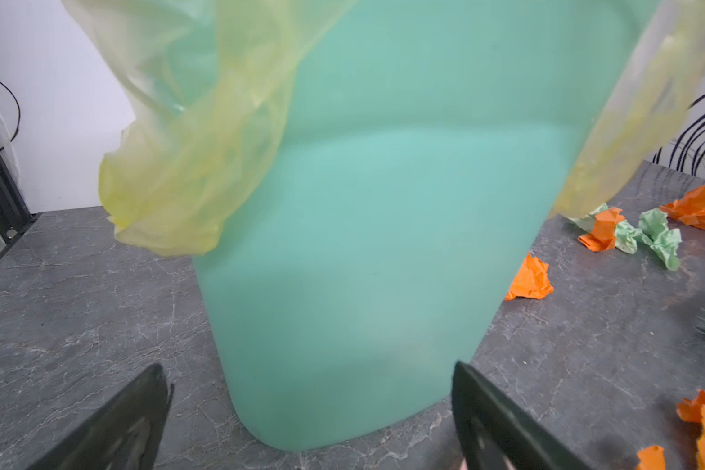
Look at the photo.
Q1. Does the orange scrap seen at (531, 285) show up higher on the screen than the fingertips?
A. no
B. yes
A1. B

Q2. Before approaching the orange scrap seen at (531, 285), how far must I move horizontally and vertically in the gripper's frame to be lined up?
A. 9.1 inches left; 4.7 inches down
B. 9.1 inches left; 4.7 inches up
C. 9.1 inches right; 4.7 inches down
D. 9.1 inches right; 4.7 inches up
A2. C

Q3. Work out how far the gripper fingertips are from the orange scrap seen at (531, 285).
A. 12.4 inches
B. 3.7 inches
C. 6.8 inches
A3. A

